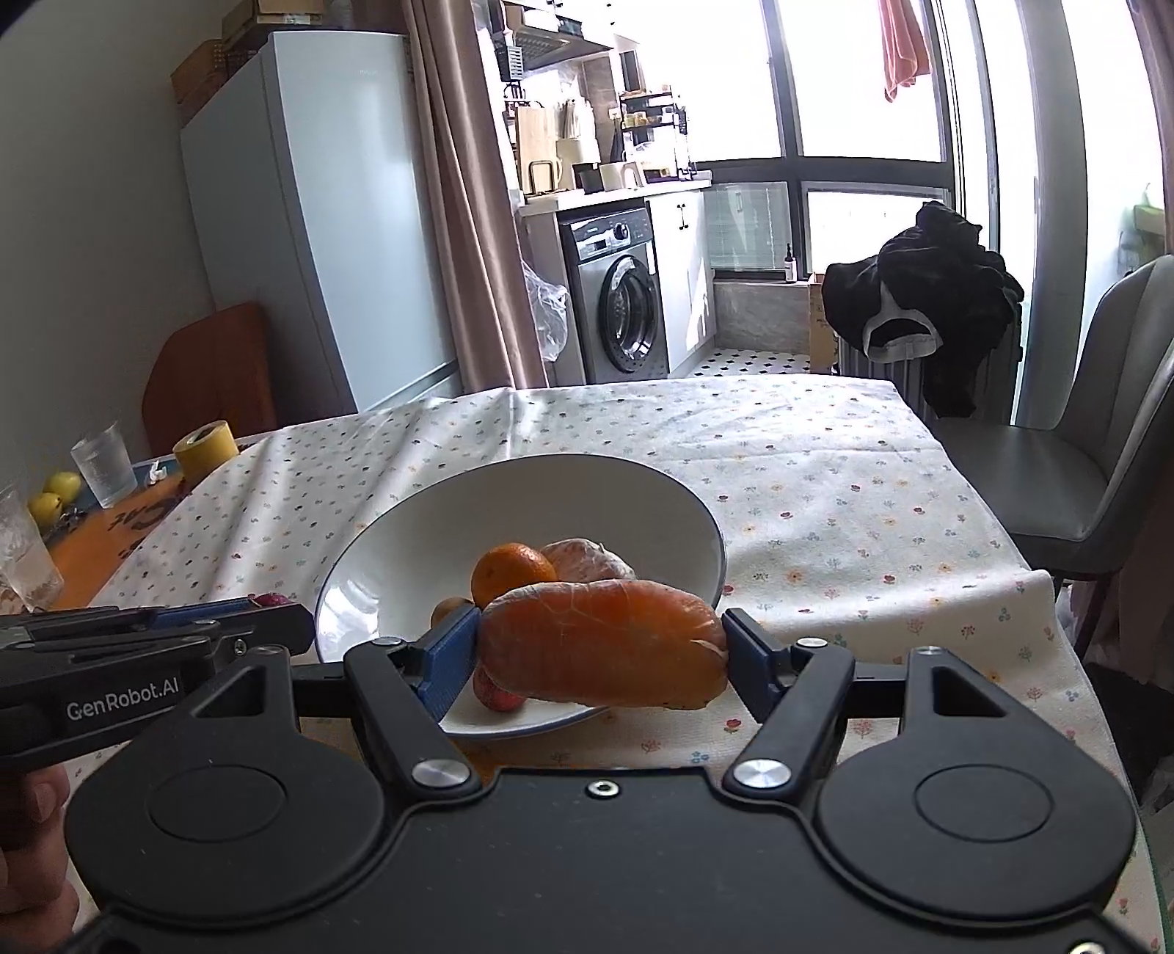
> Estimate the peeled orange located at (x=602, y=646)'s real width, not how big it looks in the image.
approx. 3.1 centimetres
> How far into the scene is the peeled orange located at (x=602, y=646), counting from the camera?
approx. 12.3 centimetres
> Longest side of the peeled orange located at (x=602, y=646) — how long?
approx. 6.0 centimetres
